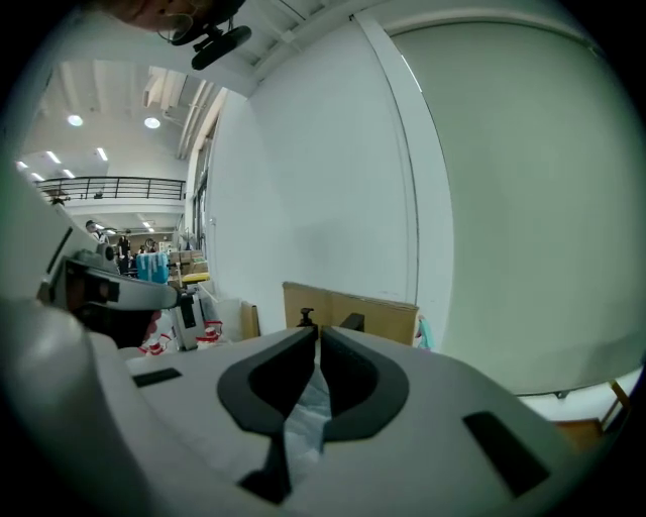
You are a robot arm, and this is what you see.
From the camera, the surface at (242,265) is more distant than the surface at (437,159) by seventy-nine centimetres.
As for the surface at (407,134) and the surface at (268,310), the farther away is the surface at (268,310).
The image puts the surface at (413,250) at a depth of forty-two centimetres.
